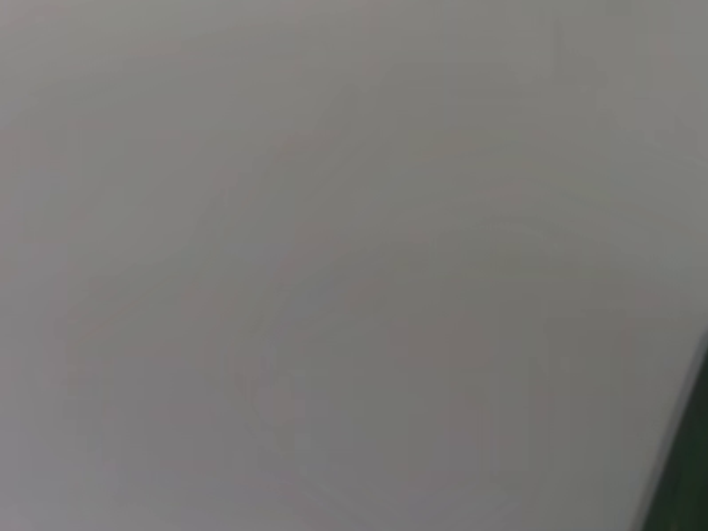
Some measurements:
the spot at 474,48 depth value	28.1 cm.
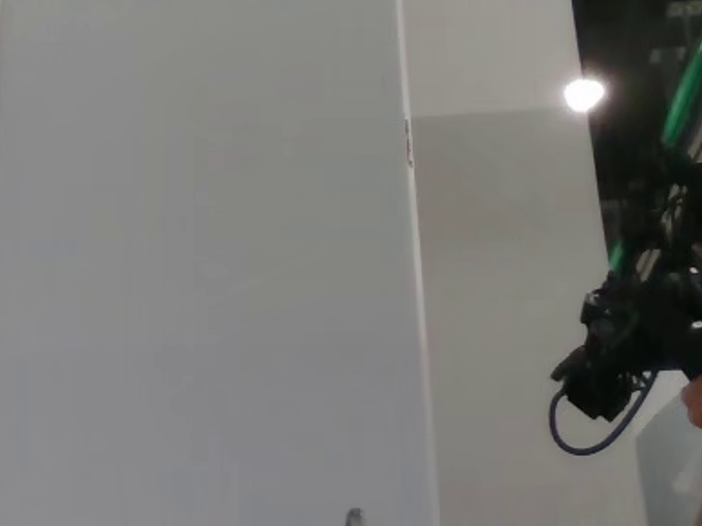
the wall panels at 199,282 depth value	94.1 cm.
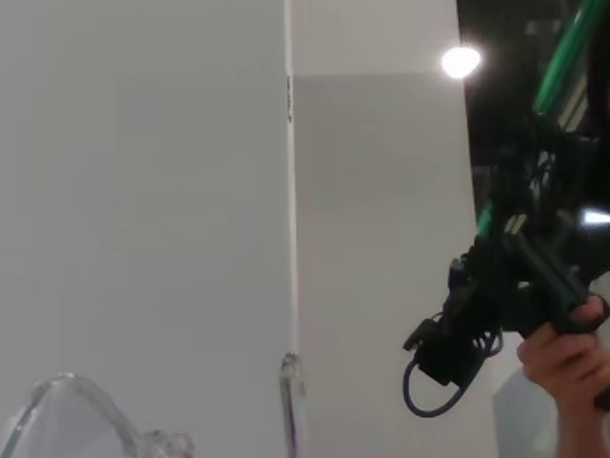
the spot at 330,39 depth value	232.7 cm.
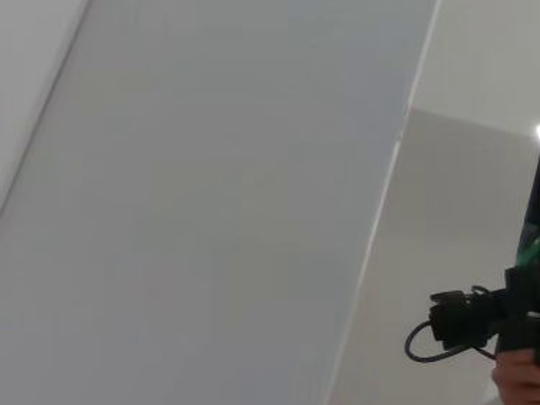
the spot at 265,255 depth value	91.5 cm.
